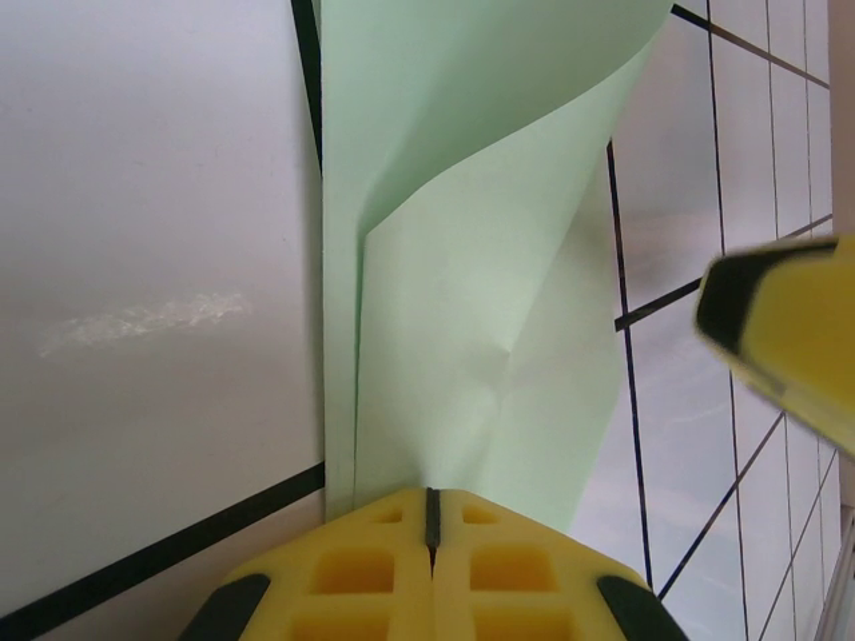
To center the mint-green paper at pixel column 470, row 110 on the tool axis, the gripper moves 8 mm to the right and 63 mm up.
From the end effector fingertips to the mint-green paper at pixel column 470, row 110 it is 80 mm.
